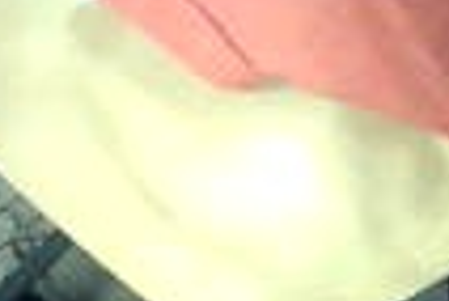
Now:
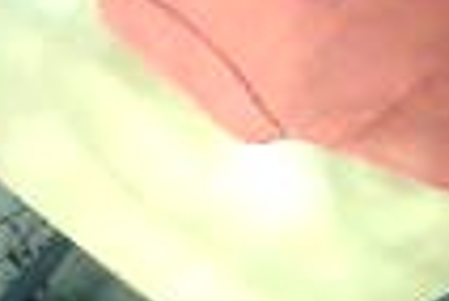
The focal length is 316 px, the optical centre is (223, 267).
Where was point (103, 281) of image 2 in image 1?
[106, 278]
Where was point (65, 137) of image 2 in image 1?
[39, 103]
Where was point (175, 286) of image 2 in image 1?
[148, 263]
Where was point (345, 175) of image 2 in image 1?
[321, 134]
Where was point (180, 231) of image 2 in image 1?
[149, 200]
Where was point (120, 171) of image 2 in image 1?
[90, 136]
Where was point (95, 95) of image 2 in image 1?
[66, 58]
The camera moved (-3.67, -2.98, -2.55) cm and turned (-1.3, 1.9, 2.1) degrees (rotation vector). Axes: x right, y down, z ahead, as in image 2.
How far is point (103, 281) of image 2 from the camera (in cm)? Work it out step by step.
In image 1: (106, 278)
Lens distortion: too large to triangulate
Depth by eye ≈ 148.6 cm
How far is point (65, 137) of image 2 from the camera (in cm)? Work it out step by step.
In image 1: (39, 103)
Lens distortion: too large to triangulate
Depth by eye ≈ 26.0 cm
